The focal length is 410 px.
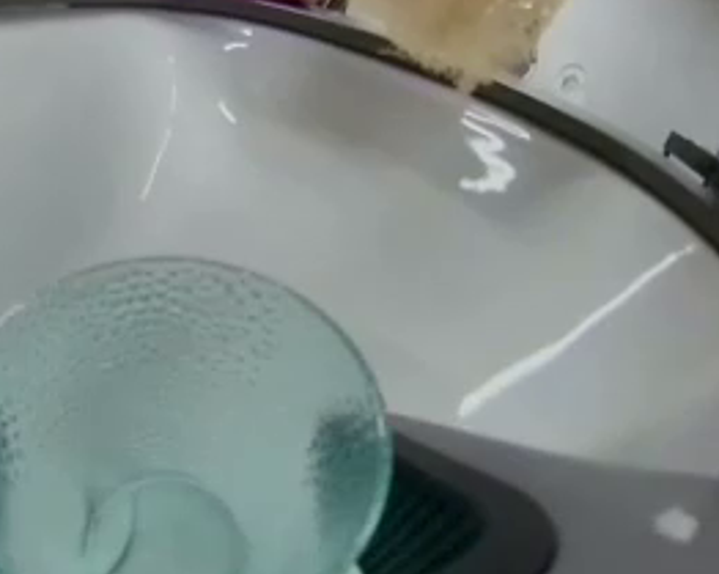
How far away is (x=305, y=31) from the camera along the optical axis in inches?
8.80

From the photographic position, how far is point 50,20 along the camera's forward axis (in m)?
0.112

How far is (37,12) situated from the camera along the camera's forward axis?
4.19 inches

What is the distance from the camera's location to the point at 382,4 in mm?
101

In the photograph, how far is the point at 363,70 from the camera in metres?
0.213
